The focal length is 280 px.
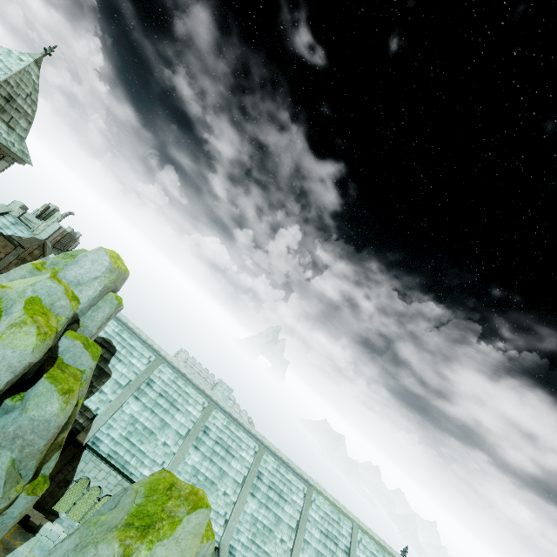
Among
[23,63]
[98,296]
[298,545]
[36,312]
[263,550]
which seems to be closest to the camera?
[36,312]

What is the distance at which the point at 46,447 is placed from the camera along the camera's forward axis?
10.7 metres

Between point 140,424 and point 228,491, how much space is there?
8.51m

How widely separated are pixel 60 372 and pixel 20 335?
2.55 meters

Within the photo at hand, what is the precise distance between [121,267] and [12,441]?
27.5 feet

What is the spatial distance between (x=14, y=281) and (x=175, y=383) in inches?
565

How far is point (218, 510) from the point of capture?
20.3 meters

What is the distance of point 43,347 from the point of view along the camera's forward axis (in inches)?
399

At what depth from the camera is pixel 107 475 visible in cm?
1814

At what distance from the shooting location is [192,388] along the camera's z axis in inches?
944

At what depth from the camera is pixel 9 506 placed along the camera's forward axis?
10.6 metres

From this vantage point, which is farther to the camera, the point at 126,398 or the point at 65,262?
the point at 126,398

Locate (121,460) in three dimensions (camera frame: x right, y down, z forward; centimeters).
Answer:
(-1040, 1207, 1844)

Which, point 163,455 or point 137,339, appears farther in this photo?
point 137,339

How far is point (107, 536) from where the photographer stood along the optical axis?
9.39 m

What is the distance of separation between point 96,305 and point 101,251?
9.20ft

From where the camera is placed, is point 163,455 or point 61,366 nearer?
point 61,366

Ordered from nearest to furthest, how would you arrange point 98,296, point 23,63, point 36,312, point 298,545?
point 36,312 < point 98,296 < point 23,63 < point 298,545

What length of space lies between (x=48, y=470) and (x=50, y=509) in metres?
9.26

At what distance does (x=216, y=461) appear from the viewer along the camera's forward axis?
22.0 meters

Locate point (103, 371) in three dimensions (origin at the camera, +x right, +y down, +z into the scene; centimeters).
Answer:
(-1307, 691, 2075)

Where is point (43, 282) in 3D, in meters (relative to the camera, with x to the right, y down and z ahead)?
(-9.70, 0.16, 11.52)

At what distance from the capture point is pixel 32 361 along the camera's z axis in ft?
32.3
